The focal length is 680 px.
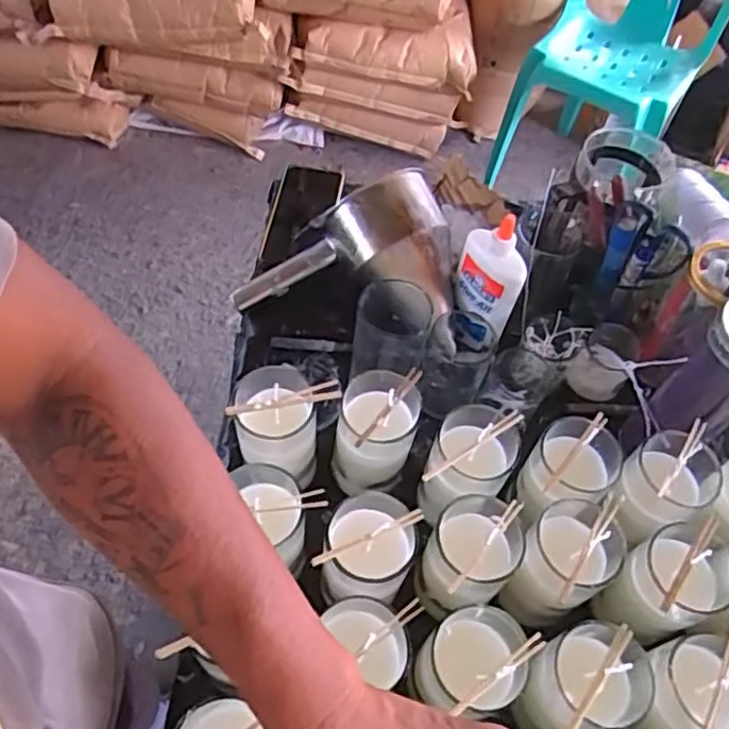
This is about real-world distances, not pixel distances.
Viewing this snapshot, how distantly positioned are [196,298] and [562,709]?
127.1 centimetres

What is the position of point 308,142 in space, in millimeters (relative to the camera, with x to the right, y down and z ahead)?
(-151, -601, 1837)

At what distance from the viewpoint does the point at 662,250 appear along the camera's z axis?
69.9 cm

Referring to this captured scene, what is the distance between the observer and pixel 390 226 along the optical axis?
27.01 inches

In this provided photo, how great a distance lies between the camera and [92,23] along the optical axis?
1.382 meters

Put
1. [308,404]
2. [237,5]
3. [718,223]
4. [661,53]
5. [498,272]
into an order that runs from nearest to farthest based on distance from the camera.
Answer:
1. [308,404]
2. [498,272]
3. [718,223]
4. [237,5]
5. [661,53]

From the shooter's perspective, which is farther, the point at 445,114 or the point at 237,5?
the point at 445,114

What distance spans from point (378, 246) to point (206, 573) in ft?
1.439

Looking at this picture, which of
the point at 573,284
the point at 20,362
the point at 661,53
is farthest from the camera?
the point at 661,53

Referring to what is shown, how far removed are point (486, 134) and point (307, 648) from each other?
177.6 centimetres

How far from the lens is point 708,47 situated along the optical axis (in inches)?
64.10

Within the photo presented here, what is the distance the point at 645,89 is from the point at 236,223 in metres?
1.041

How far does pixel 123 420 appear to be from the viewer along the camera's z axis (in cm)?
32.1

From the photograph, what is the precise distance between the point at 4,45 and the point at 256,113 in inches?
22.28

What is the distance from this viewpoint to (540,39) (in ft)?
5.440

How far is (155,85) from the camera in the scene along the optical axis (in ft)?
5.342

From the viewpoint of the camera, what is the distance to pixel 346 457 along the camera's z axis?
55.9 cm

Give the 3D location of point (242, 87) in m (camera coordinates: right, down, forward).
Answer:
(-0.286, -0.652, 1.593)

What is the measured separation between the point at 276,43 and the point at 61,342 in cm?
139.9

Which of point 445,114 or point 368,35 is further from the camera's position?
point 445,114

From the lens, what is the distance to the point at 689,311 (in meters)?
0.681

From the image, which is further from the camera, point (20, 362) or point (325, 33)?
point (325, 33)

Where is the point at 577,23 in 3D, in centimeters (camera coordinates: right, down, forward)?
(52.7, -84.2, 167.2)
